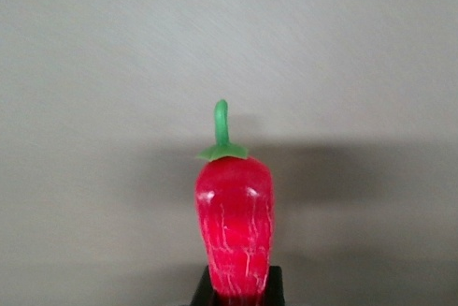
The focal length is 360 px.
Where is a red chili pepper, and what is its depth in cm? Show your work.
Pixel: (234, 184)
Edges: (202, 235), (271, 235)
Size in the image = 271 − 202 = 69 px
Real size ≈ 2.4 cm
Depth = focal length × real size ÷ size in the image = 360 × 2.4 ÷ 69 = 12.5 cm
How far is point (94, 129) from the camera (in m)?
0.17
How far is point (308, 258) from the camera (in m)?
0.18
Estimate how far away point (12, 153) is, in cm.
17.2
